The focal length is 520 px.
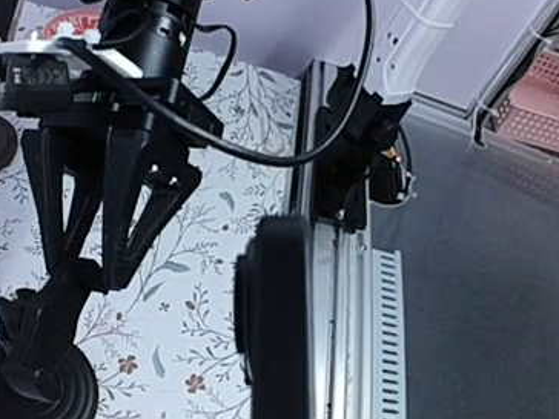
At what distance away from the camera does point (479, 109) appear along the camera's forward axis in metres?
0.826

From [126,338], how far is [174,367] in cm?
5.1

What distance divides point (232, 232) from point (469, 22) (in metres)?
0.476

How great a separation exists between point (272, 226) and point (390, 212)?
602mm

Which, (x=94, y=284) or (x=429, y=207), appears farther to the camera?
(x=429, y=207)

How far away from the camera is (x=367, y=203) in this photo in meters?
0.643

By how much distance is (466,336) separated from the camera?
22.82 inches

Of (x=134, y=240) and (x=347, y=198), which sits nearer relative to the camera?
(x=134, y=240)

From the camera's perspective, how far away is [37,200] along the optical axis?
0.849 feet

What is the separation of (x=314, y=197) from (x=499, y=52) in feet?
1.319

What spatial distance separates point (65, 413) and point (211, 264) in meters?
0.214

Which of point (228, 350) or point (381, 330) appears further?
point (381, 330)

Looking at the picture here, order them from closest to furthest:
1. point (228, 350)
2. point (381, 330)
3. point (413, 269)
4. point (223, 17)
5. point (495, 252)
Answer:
1. point (228, 350)
2. point (381, 330)
3. point (413, 269)
4. point (495, 252)
5. point (223, 17)

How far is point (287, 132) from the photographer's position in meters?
0.688

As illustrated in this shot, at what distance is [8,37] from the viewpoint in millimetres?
438

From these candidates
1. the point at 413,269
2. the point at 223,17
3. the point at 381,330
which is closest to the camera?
the point at 381,330

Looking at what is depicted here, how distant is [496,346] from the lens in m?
0.585

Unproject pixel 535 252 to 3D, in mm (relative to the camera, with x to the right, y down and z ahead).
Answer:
(375, 67, 707)

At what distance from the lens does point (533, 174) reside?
32.46 inches

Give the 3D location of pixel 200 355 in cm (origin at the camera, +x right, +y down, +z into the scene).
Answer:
(-7.4, 13.7, 47.4)

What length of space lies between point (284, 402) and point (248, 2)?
29.67 inches

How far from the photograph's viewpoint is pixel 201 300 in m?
0.508

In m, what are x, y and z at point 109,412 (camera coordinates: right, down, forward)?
(-0.146, 0.176, 0.414)
